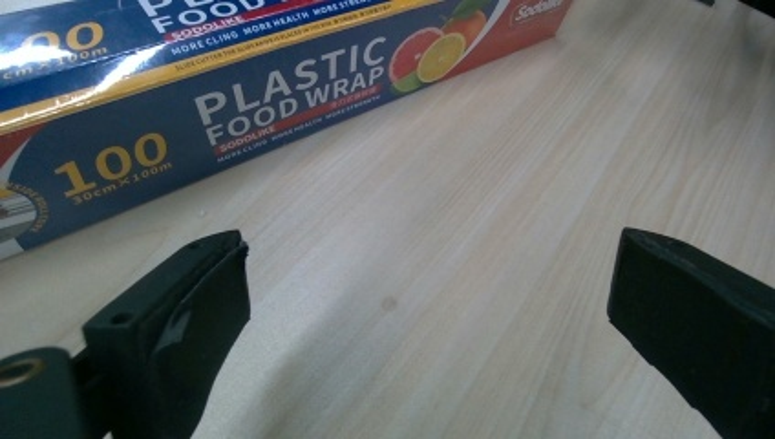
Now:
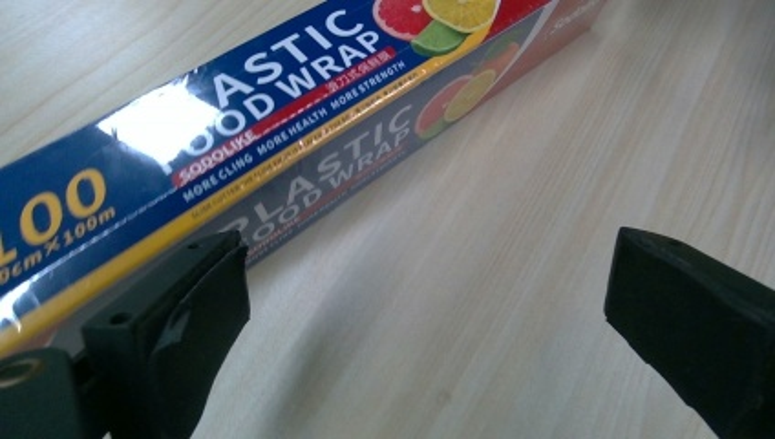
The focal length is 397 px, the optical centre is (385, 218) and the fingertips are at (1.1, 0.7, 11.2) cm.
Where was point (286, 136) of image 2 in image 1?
[270, 25]
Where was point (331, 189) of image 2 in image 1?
[307, 107]
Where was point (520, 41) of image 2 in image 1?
[486, 12]
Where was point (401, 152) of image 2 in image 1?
[375, 96]
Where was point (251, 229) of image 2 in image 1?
[227, 114]
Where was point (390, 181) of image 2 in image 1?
[362, 122]
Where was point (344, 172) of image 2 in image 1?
[320, 92]
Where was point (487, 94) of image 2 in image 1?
[458, 64]
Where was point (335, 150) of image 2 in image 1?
[312, 57]
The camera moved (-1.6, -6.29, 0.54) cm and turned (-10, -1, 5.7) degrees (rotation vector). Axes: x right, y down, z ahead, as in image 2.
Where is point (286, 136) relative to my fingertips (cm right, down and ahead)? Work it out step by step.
Same point in image 1: (270, 25)
Lens distortion: small
Without the rotation = (270, 25) rotated by (10, 1, -5.7) degrees = (242, -54)
Disparity in y = -54 − 136 = -190 px
Pixels from centre = -54 − 218 = -272 px
Depth = (focal length × move down − pixels from centre × move ahead) ÷ disparity = (397 × (-6.29) − (-272) × 0.54) ÷ (-190) = (-2497.13 − (-146.88)) ÷ (-190) = -2350.25 ÷ (-190) = 12.4 cm
Right of the camera = (x − centre x) × depth ÷ focal length = (286 − 385) × 12.4 ÷ 397 = -3.1 cm
Down from the camera = (y − centre y) × depth ÷ focal length = (136 − 218) × 12.4 ÷ 397 = -2.6 cm
From the fingertips = (right, down, depth) − fingertips = (-3.1, -2.6, 12.4) − (1.1, 0.7, 11.2) = (-4.2, -3.3, 1.2) cm
Between the fingers? no
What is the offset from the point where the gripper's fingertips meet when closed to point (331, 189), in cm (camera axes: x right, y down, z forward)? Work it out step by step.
Same point in image 1: (307, 107)
Lens distortion: small
Without the rotation = (307, 107) rotated by (10, 1, -5.7) degrees = (294, 37)
Disparity in y = 37 − 189 = -152 px
Pixels from centre = 37 − 218 = -181 px
Depth = (focal length × move down − pixels from centre × move ahead) ÷ disparity = (397 × (-6.29) − (-181) × 0.54) ÷ (-152) = (-2497.13 − (-97.74)) ÷ (-152) = -2399.39 ÷ (-152) = 15.8 cm
Right of the camera = (x − centre x) × depth ÷ focal length = (331 − 385) × 15.8 ÷ 397 = -2.1 cm
Down from the camera = (y − centre y) × depth ÷ focal length = (189 − 218) × 15.8 ÷ 397 = -1.2 cm
From the fingertips = (right, down, depth) − fingertips = (-2.1, -1.2, 15.8) − (1.1, 0.7, 11.2) = (-3.2, -1.9, 4.6) cm
Between the fingers? no
